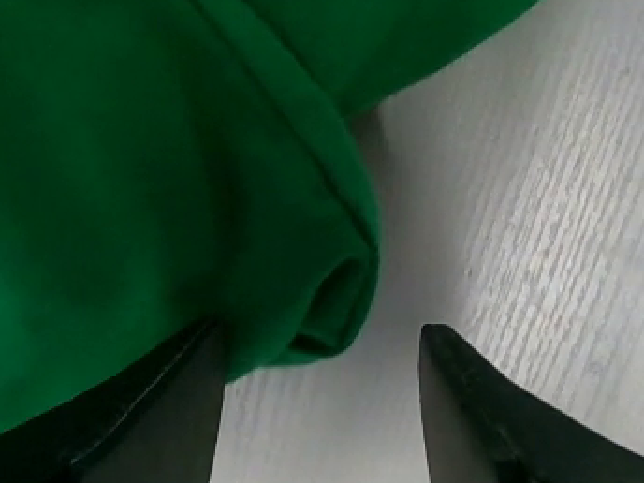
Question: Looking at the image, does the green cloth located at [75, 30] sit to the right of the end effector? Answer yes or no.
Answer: no

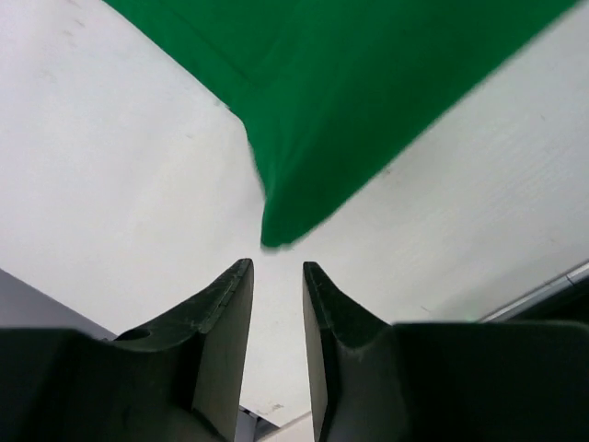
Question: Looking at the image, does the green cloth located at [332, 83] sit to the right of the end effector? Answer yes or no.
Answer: yes

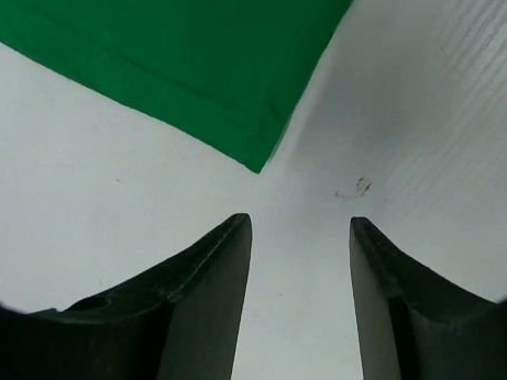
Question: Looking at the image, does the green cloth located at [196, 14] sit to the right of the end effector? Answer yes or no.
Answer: no

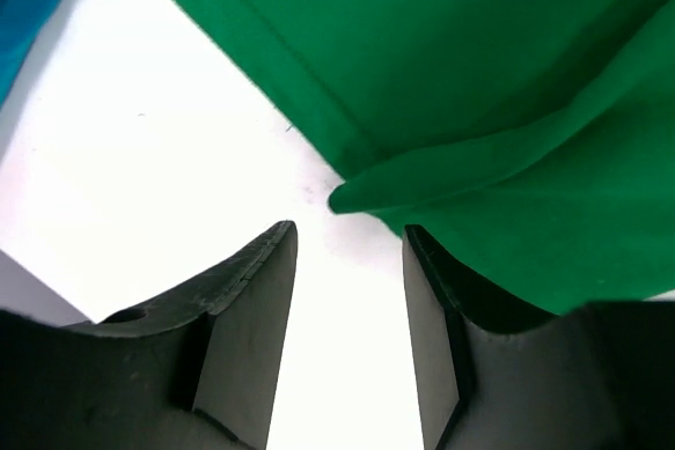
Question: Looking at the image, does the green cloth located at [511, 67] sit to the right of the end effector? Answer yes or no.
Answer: yes

